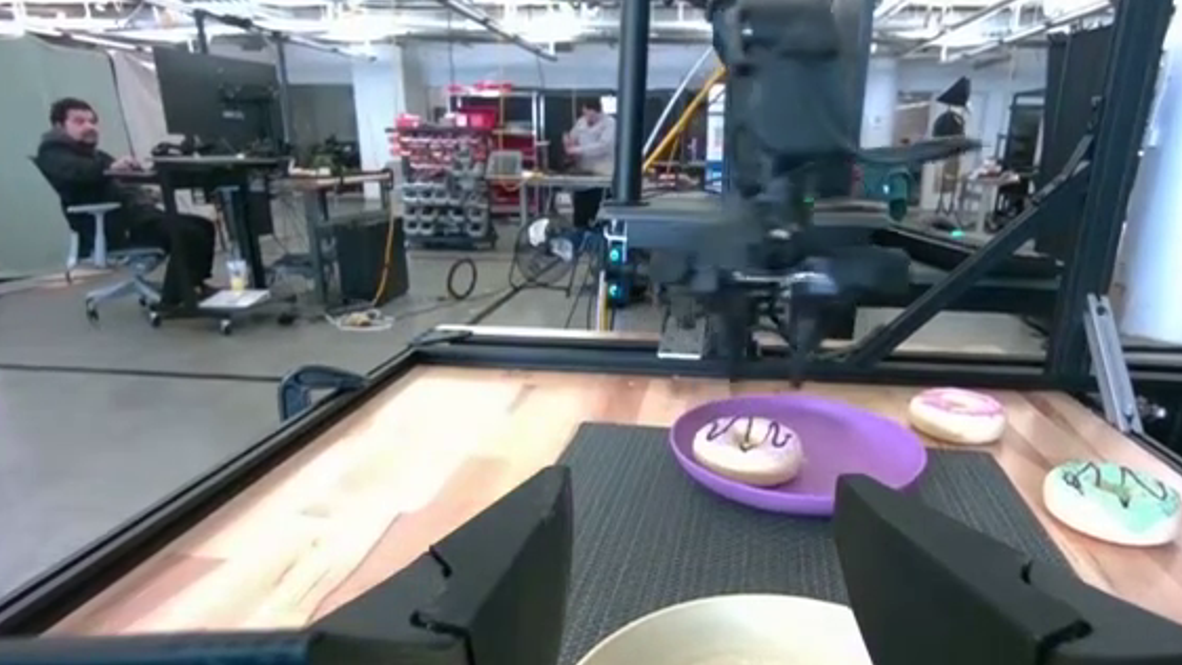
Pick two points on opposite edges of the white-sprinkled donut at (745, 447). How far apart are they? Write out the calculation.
Actual size ≈ 8.1 cm
Opposite edges: (693, 451), (802, 451)
Size in the image = 802 - 693 = 109 px
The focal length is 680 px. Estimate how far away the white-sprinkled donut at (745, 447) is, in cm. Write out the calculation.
Distance = focal length · actual size / size in the image = 680 · 8.1 / 109 = 50.5 cm
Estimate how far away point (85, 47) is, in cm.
373.9
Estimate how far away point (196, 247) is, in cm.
372.8
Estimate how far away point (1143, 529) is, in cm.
42.9
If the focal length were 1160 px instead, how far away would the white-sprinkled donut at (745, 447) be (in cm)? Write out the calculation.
Distance = focal length · actual size / size in the image = 1160 · 8.1 / 109 = 86.2 cm
